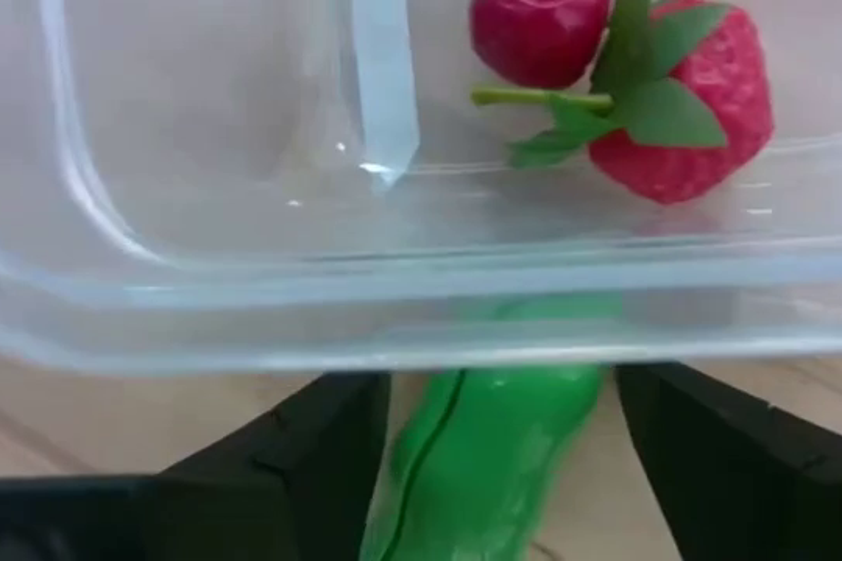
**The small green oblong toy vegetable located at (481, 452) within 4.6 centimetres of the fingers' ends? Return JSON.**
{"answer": true}

